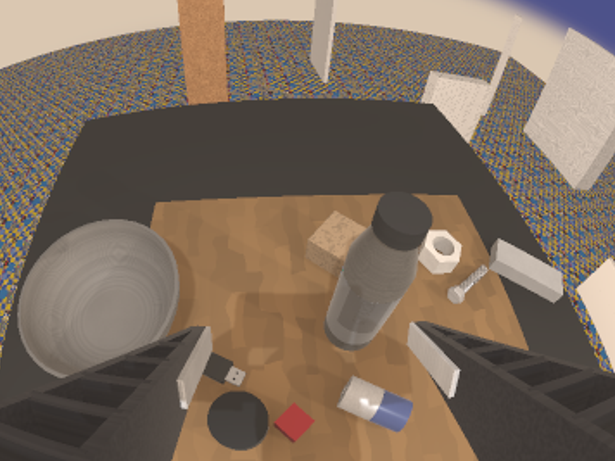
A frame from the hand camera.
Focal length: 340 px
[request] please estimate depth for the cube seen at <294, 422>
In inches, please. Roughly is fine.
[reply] 8 inches.
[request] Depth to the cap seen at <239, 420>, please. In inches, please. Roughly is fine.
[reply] About 8 inches from the camera.
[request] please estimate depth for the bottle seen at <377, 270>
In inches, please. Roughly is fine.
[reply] That's 7 inches.
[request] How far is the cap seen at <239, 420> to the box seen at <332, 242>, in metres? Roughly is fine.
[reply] The distance is about 0.17 metres.
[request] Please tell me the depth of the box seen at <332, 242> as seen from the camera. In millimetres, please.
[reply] Its depth is about 292 millimetres.
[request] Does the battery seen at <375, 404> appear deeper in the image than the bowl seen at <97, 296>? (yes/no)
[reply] No.
